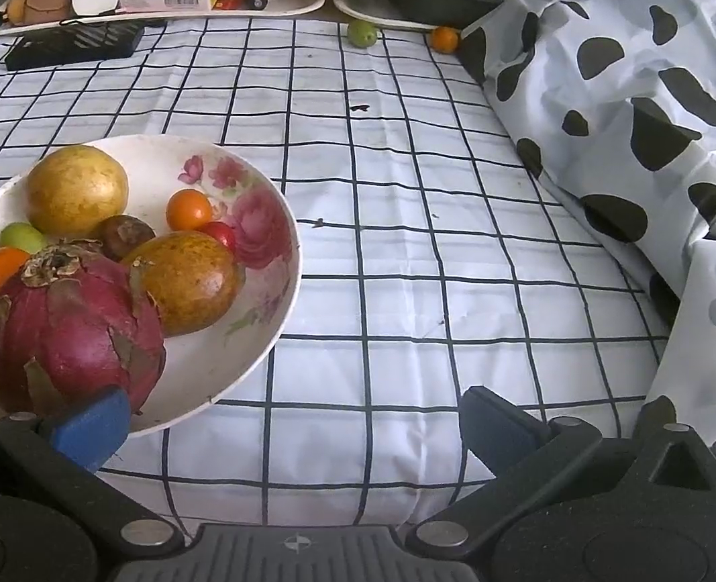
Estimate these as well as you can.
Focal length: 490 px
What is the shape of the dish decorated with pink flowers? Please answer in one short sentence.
The dish is round.
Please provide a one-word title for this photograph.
Fruit
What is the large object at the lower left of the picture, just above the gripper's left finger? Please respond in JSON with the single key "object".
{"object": "dragon fruit"}
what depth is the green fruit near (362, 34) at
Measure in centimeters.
44.1 cm
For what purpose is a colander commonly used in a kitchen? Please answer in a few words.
Draining water from food
